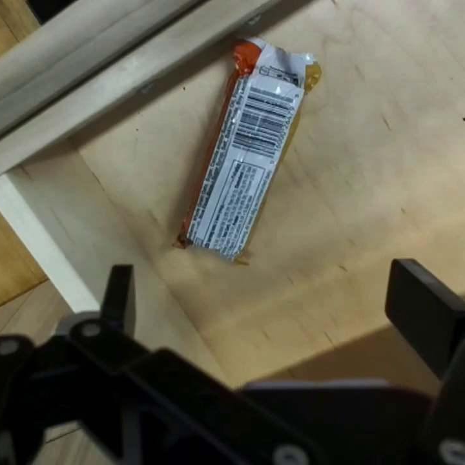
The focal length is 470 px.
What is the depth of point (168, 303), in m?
0.303
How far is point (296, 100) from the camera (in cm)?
24.1
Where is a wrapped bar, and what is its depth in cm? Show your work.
Location: (246, 148)
Edge pixels: (219, 254), (281, 48)
Apparent span = sqrt((281 - 219)**2 + (254 - 48)**2) = 215 px
Actual span ~ 11.5 cm
Depth = focal length * actual span / apparent span = 470 * 11.5 / 215 = 25.1 cm
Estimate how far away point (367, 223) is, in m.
0.281
